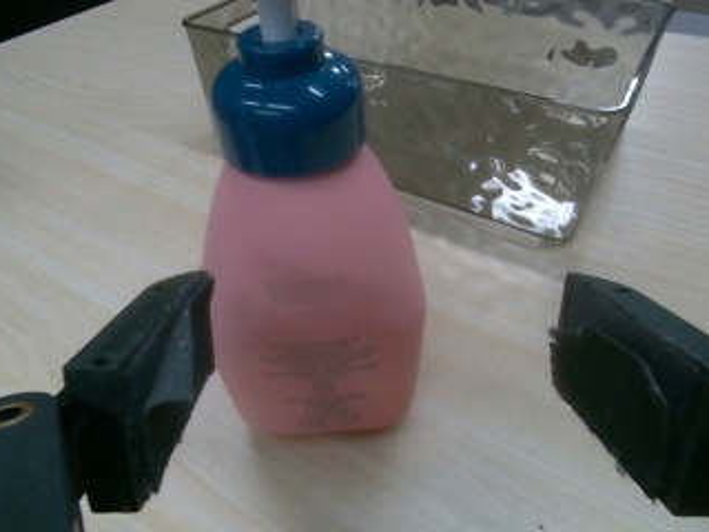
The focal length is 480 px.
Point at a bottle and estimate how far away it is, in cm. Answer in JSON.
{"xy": [311, 260], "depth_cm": 12.2}
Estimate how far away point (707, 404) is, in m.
0.06
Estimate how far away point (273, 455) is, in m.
0.18
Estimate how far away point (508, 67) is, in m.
0.36
